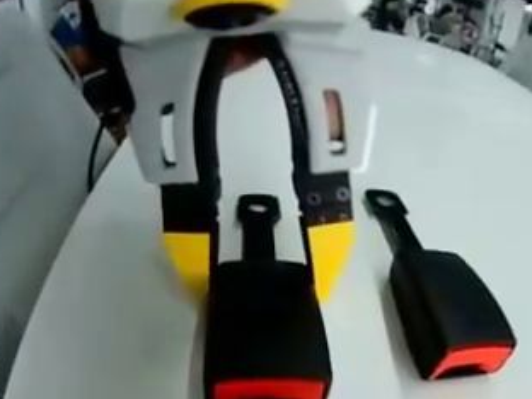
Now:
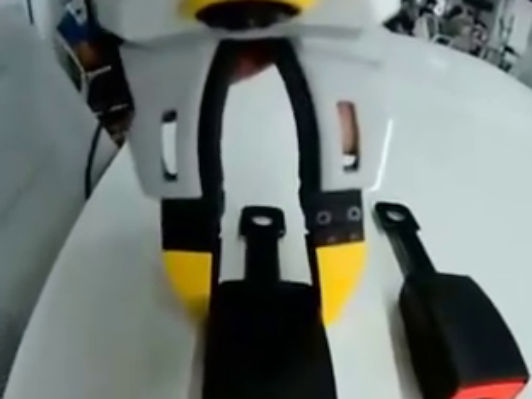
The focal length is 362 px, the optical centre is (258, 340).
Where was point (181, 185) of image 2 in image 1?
[179, 171]
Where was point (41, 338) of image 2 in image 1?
[47, 322]
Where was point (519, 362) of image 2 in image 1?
[505, 328]
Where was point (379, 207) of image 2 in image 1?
[369, 193]
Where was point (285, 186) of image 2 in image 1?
[279, 175]
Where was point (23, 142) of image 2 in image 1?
[25, 140]
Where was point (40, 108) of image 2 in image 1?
[41, 108]
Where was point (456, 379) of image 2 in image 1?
[445, 343]
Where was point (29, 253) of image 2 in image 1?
[33, 245]
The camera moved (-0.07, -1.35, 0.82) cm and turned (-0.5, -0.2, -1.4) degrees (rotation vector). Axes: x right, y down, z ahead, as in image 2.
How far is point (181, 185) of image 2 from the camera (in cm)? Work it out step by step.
Same point in image 1: (179, 171)
Lens distortion: too large to triangulate
Depth ≈ 12.9 cm
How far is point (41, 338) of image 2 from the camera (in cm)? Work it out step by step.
Same point in image 1: (47, 322)
Lens distortion: too large to triangulate
Depth ≈ 17.1 cm
